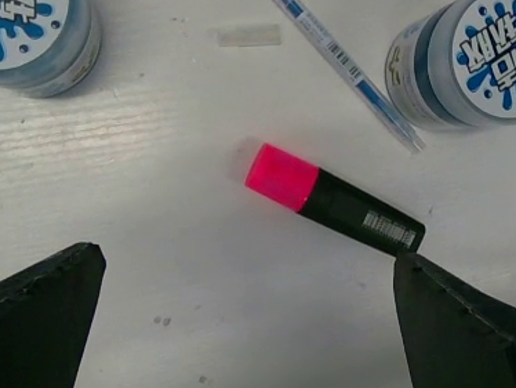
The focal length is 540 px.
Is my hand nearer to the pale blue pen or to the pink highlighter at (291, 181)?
The pink highlighter.
